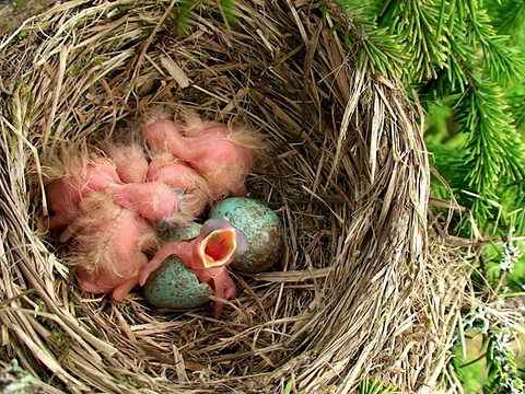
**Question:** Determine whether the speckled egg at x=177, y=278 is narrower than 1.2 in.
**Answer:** yes

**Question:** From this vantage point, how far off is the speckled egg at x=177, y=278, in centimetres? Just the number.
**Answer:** 31.4

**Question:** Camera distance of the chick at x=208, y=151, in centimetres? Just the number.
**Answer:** 33.5

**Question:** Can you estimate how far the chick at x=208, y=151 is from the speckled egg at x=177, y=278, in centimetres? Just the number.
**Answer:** 4.6

